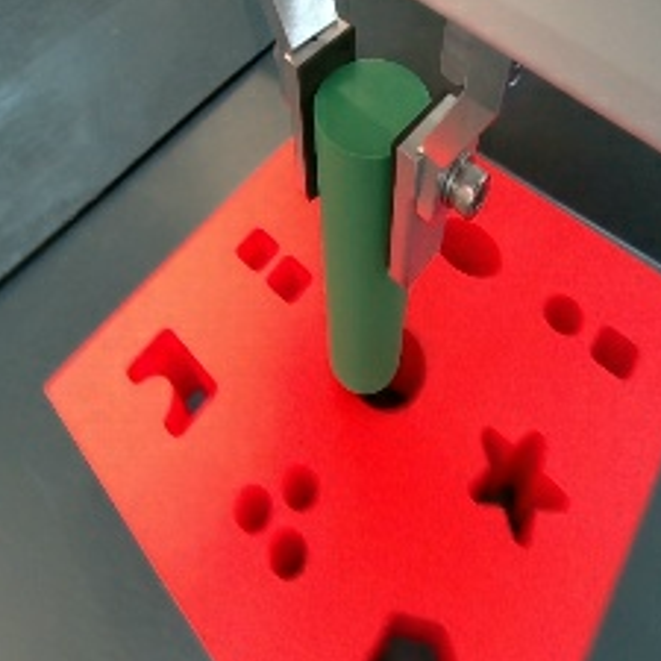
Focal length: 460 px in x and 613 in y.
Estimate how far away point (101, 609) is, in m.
0.217
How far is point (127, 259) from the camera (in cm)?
30.7
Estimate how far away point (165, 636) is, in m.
0.211
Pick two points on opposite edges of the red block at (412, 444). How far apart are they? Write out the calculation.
Physical size ≈ 24.3 cm
Edges: (106, 324), (634, 531)
Apparent size = √((634 − 106)² + (531 − 324)²) = 567 px
